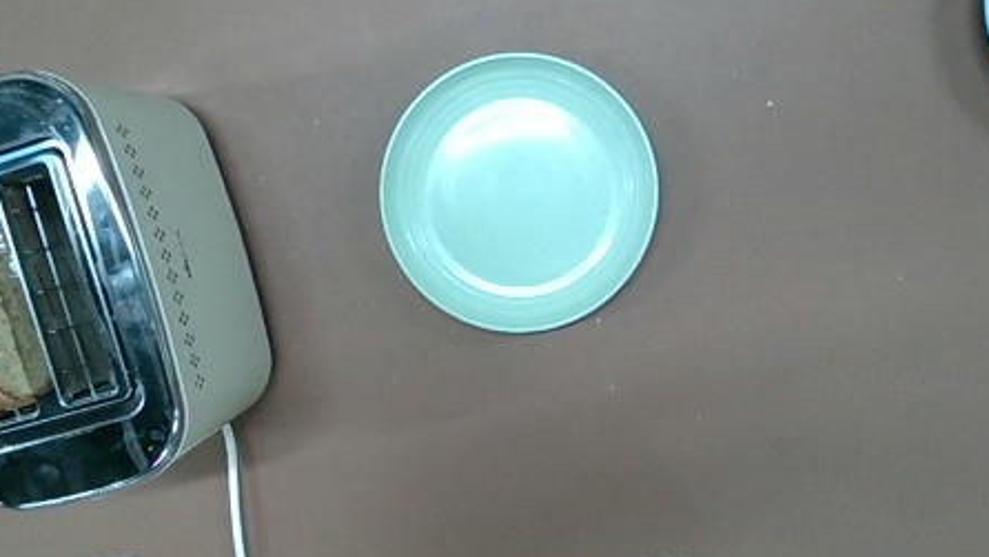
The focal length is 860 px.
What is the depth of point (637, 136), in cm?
60.2
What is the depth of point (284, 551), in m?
0.683
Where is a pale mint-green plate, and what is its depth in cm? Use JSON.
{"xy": [517, 169], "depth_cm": 62.6}
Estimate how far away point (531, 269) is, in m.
0.632
